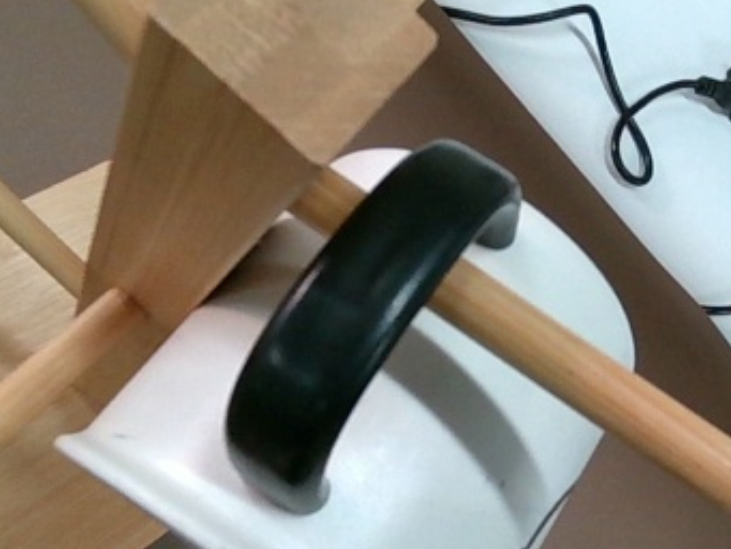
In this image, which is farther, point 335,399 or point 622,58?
point 622,58

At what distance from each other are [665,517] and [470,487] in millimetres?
405

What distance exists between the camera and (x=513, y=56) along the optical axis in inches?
21.27

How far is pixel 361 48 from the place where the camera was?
0.327ft

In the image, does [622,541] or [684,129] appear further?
[684,129]

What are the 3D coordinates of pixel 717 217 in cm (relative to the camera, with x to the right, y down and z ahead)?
(25.3, -4.2, 57.1)

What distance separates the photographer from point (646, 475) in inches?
19.42

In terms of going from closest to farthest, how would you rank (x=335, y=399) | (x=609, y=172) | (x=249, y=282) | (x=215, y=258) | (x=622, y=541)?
(x=335, y=399)
(x=215, y=258)
(x=249, y=282)
(x=622, y=541)
(x=609, y=172)

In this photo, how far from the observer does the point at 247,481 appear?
0.414 ft

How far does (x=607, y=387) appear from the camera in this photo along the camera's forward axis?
0.11 meters

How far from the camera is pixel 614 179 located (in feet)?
1.79

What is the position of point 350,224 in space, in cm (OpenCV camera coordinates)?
(-0.2, -0.7, 11.5)

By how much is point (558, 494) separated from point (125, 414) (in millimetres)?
82

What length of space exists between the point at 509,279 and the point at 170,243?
59mm

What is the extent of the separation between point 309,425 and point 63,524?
30.7cm

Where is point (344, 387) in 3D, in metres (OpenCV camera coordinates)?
(-0.003, 0.015, 0.110)

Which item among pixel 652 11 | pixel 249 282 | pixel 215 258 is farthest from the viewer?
pixel 652 11

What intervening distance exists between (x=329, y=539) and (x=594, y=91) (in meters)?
0.48

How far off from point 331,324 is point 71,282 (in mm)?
184

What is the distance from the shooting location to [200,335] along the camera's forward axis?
0.16 metres

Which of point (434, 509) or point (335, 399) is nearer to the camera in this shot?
point (335, 399)

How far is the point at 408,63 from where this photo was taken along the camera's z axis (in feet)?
0.33

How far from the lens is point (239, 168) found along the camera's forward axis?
0.11 m
